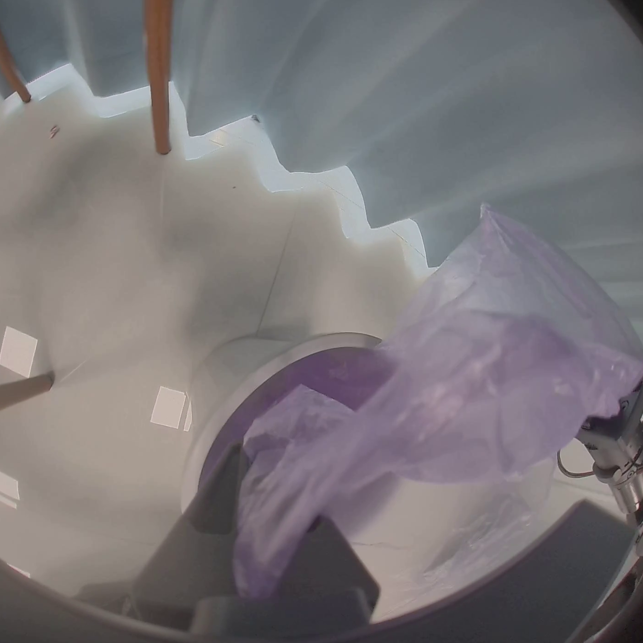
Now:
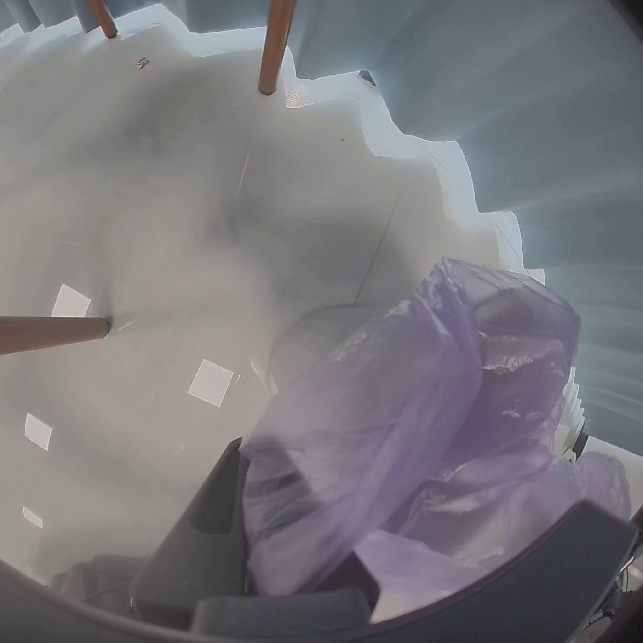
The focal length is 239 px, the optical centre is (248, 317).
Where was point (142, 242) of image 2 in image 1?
[71, 300]
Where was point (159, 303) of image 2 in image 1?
[92, 351]
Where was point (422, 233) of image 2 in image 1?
[319, 255]
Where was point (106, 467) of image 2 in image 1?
[72, 499]
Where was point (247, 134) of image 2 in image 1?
[152, 192]
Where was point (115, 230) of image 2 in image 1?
[47, 291]
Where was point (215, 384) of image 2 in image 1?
[150, 413]
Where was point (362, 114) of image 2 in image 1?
[257, 155]
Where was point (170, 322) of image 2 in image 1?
[104, 366]
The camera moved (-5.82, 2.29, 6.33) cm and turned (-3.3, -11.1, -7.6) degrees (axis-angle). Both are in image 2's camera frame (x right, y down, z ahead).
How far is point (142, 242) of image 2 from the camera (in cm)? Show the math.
In image 1: (71, 300)
Lens distortion: too large to triangulate
Estimated depth ≈ 29.1 cm
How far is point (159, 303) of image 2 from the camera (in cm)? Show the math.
In image 1: (92, 351)
Lens distortion: too large to triangulate
Estimated depth ≈ 30.1 cm
